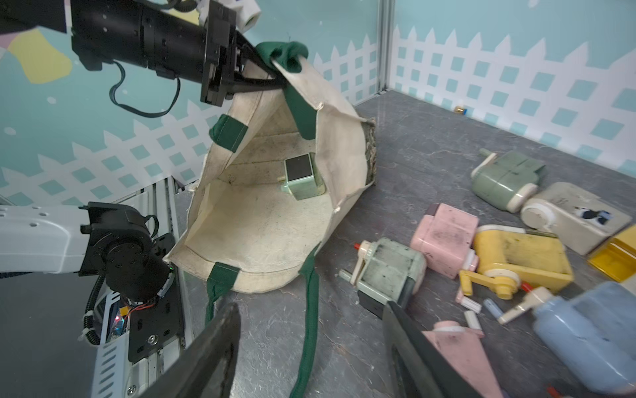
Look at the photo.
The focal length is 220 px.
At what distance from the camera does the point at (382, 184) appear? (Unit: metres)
Looks like 0.461 m.
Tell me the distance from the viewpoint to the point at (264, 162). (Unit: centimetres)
48.6 cm from the camera.
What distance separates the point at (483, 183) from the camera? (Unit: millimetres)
It's roughly 366 mm from the lens.
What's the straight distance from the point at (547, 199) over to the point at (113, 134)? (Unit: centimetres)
roughly 81.6 cm
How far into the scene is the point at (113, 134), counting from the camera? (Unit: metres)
I'd say 0.496 m.
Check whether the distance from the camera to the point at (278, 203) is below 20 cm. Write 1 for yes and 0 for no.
0
